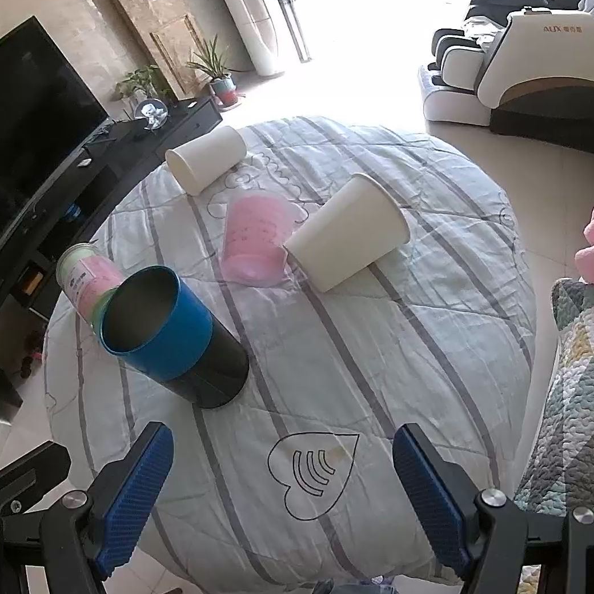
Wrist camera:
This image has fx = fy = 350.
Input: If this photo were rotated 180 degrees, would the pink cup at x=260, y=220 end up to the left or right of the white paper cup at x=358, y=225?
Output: right
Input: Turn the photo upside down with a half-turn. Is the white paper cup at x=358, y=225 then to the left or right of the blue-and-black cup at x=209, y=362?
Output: left
